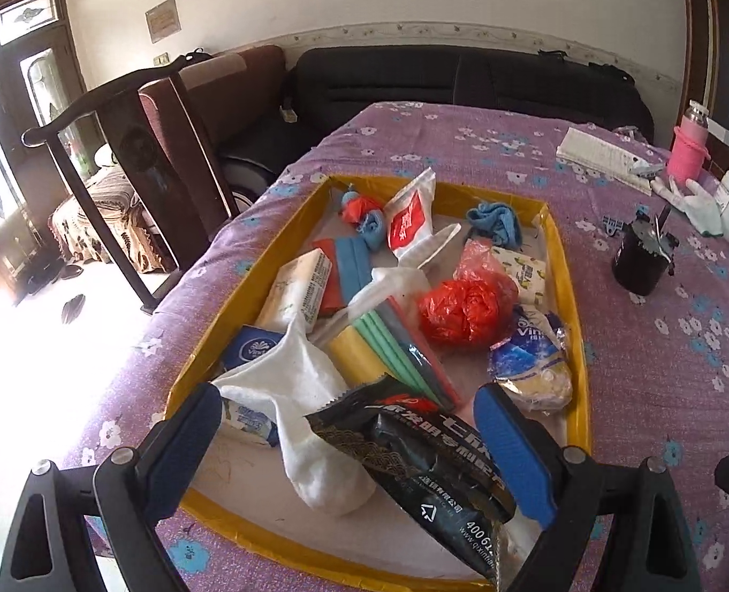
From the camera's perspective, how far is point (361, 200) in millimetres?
298

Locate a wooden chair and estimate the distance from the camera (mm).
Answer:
(136, 147), 559 mm

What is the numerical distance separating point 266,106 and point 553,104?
1.385m

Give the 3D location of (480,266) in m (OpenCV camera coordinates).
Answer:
(0.075, -0.019, 0.203)

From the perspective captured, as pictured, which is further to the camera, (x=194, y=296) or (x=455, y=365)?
(x=194, y=296)

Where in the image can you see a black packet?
[425, 463]

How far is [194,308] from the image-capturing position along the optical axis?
25.9 cm

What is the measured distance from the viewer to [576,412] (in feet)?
0.495

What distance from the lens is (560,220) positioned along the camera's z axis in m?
0.328

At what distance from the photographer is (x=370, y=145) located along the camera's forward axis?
487 mm

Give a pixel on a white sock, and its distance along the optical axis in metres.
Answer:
[297, 404], 0.165 metres

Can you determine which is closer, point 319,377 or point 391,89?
point 319,377

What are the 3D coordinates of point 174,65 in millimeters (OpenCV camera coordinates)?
(-468, -582, 572)

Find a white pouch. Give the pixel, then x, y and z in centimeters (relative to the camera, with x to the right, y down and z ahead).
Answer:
(409,217), at (3.8, -6.6, 27.1)

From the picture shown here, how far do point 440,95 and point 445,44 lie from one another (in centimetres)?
36.3

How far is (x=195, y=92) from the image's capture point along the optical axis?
39.31 inches

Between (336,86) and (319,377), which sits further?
(336,86)

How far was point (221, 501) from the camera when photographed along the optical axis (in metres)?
0.154

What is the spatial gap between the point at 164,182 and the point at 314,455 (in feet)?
2.473

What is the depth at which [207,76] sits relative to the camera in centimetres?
103.2

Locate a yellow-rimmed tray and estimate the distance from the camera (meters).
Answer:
(567, 299), 0.205 meters

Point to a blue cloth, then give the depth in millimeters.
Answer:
(495, 220), 270 millimeters

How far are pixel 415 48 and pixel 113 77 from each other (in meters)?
2.489
